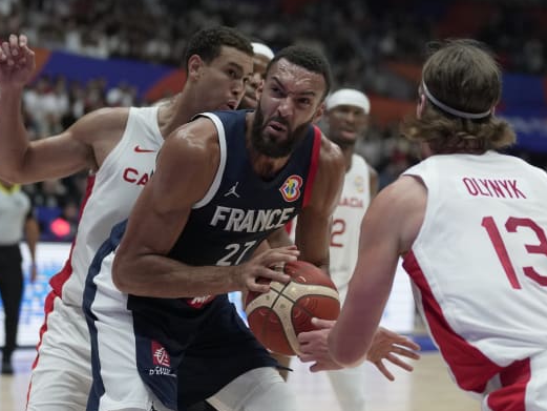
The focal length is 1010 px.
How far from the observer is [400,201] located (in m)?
2.60

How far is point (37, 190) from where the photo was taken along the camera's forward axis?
13861mm

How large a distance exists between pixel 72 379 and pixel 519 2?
27.8m

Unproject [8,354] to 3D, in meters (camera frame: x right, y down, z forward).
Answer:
(-2.54, 1.43, 9.72)

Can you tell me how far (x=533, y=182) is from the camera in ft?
9.05

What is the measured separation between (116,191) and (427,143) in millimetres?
1563

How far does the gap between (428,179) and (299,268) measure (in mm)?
977

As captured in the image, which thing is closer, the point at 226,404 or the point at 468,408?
the point at 226,404

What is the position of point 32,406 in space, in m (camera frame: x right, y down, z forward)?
(-0.88, 0.73, 3.70)

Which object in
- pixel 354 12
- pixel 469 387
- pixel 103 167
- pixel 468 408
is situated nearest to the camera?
pixel 469 387

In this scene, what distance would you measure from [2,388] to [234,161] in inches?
239

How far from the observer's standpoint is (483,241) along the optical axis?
2.57 metres

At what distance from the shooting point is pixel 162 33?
20571 millimetres

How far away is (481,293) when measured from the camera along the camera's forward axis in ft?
8.28

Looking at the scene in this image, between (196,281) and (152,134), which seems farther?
(152,134)

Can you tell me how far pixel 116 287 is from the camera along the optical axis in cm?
351

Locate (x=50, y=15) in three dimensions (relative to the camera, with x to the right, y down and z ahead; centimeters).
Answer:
(-403, -344, 1837)

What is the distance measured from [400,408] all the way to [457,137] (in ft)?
19.2

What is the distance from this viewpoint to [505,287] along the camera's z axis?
8.28 feet

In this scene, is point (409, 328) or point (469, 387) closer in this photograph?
point (469, 387)

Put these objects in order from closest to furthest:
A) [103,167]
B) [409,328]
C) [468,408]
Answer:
[103,167], [468,408], [409,328]

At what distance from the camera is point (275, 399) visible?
11.8 feet

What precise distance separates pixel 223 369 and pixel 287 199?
665mm
